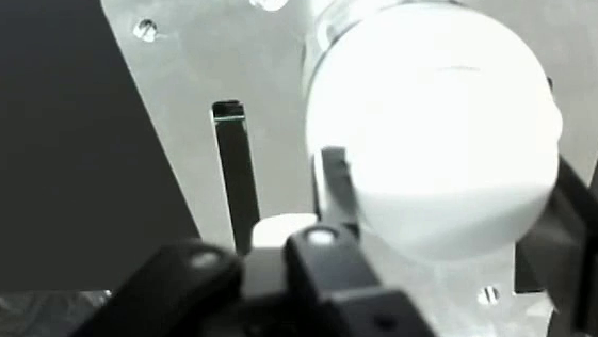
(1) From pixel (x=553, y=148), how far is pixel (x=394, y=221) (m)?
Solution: Around 0.036 m
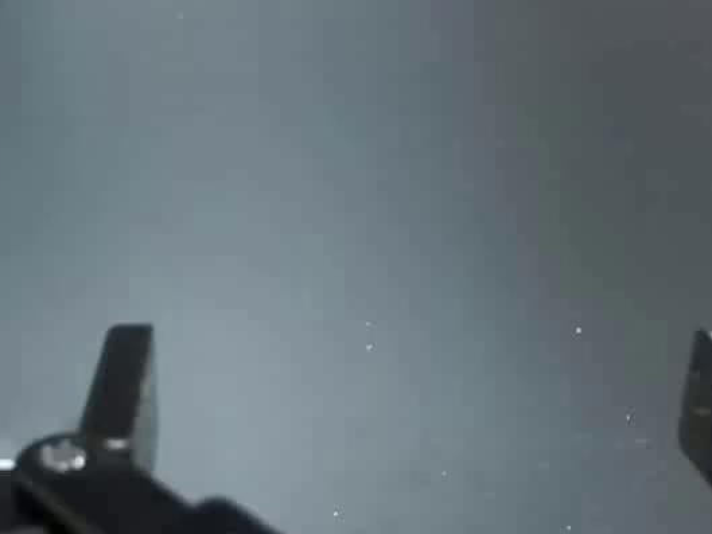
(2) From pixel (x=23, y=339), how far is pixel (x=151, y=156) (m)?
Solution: Around 0.119 m
